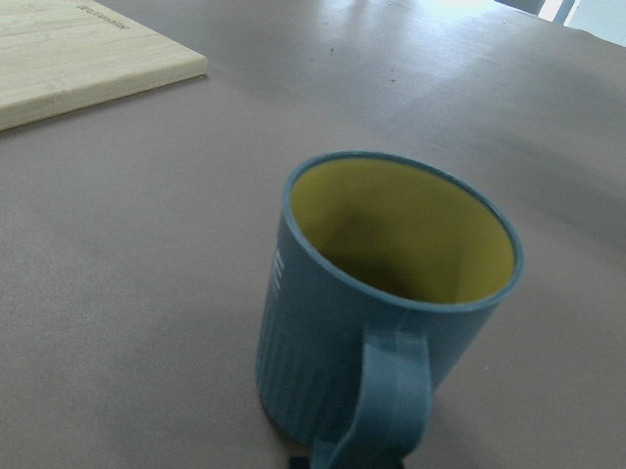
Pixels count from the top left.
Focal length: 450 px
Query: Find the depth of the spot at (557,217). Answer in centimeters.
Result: The depth is 36.8 cm.
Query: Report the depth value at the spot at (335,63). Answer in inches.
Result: Roughly 21.0 in.
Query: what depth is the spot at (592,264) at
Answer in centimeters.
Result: Its depth is about 32.7 cm.
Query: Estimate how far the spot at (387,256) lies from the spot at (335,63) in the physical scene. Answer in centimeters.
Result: Looks like 40.0 cm.
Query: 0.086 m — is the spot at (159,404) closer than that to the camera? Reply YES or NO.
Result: NO.
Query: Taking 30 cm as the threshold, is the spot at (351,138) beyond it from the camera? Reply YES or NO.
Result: YES.
